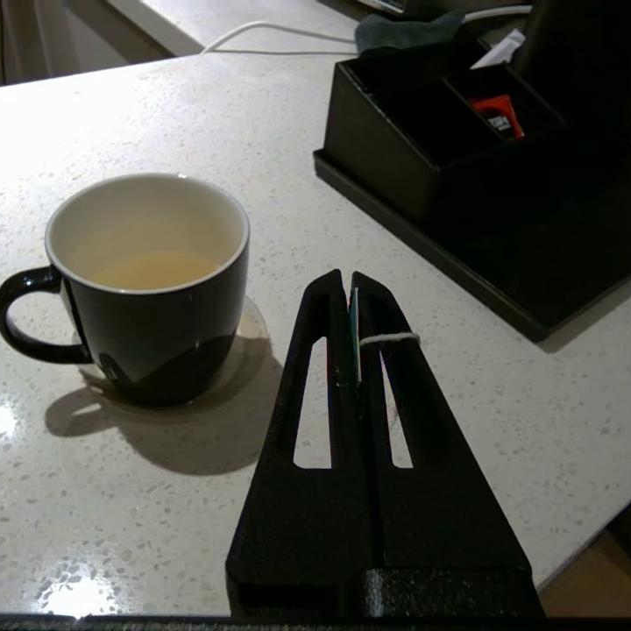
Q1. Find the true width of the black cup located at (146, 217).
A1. 94 mm

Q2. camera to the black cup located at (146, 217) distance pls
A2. 292 mm

